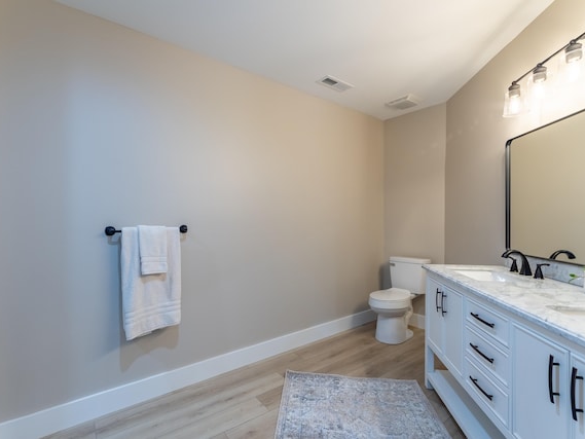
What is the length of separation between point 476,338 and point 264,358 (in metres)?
1.61

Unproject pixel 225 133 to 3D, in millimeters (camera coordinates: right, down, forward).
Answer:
(-520, -666, 2171)

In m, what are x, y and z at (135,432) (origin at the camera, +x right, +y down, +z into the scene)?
(-0.88, 1.19, 1.55)

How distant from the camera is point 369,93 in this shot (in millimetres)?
2687

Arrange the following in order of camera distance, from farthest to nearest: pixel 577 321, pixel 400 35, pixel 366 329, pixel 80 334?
pixel 366 329 → pixel 400 35 → pixel 80 334 → pixel 577 321

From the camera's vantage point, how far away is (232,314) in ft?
7.34

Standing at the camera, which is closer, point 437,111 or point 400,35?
point 400,35

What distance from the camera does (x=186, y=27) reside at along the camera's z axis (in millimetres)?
1747

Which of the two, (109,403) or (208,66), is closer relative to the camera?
(109,403)

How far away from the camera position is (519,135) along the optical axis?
6.33ft

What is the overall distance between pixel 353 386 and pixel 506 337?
1.16 meters

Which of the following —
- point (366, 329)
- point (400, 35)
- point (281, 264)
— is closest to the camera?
point (400, 35)

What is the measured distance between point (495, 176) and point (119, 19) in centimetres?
274

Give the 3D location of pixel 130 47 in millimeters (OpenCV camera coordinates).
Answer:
(-1028, -1083, 1751)

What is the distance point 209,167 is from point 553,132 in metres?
2.15

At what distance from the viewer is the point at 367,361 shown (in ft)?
7.87

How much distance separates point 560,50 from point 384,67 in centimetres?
103

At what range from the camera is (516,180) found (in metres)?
1.96

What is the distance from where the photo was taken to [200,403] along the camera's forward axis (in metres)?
1.81

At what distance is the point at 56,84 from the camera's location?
1517 millimetres

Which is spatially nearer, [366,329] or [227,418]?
[227,418]

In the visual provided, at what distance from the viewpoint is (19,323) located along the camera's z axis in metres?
1.43

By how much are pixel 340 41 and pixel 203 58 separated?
3.24ft
